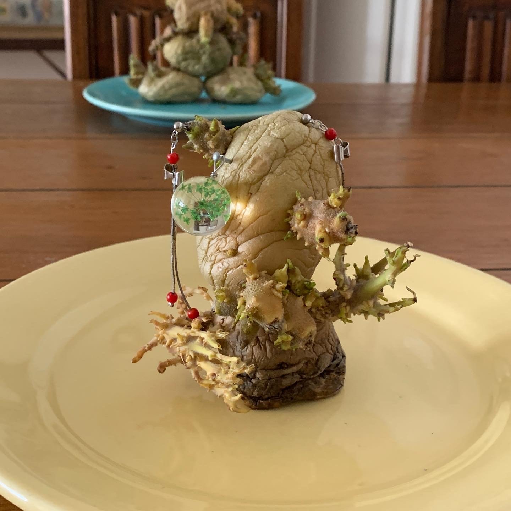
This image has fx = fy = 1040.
How wide does the sprouting potato near column 276, row 270 measure? No need to be exact. Spell it out.
=> Nine centimetres.
how far away is the sprouting potato near column 276, row 270 from the camera in this shot
No need to be exact. Spell it out.
=> Forty-four centimetres.
How wide does the hand have to open to take the large potato near column 268, row 197? No need to be exact. Spell it out.
=> Five centimetres.
For the teal plate near column 185, row 111 and the large potato near column 268, row 197, which is farther from the camera?
=> The teal plate.
Which item takes up more length in the real world, the teal plate near column 185, row 111 or the large potato near column 268, row 197?
=> The teal plate.
